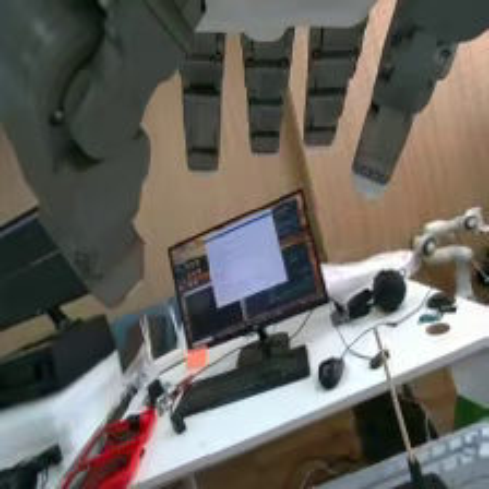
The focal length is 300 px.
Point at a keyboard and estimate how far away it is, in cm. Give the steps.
Pixel: (293, 365)
Opposite edges: (180, 402), (307, 360)
Apparent span = √((307 - 180)² + (402 - 360)²) = 134 px
Physical span ≈ 42.0 cm
Distance = focal length · physical span / apparent span = 300 · 42.0 / 134 = 94.0 cm
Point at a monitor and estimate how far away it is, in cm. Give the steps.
Pixel: (256, 271)
Opposite edges: (176, 288), (316, 253)
Apparent span = √((316 - 176)² + (288 - 253)²) = 144 px
Physical span ≈ 53.1 cm
Distance = focal length · physical span / apparent span = 300 · 53.1 / 144 = 110.6 cm
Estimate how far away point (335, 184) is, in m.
2.465
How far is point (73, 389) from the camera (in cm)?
106.1
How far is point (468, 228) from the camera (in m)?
2.384
